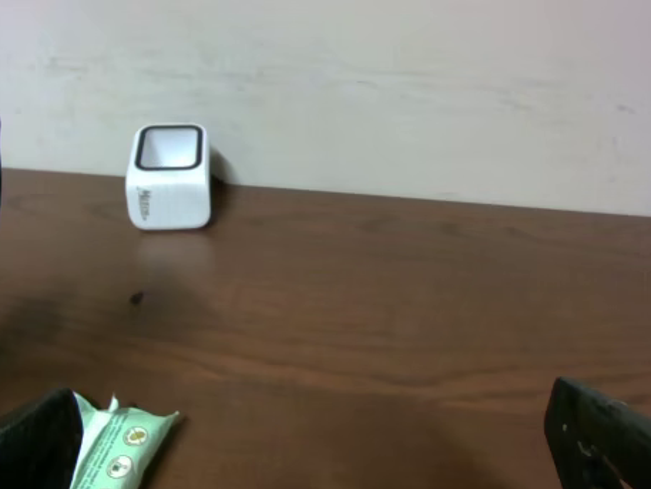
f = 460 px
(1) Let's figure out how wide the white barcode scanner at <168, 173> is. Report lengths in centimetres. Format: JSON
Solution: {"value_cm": 8.8}
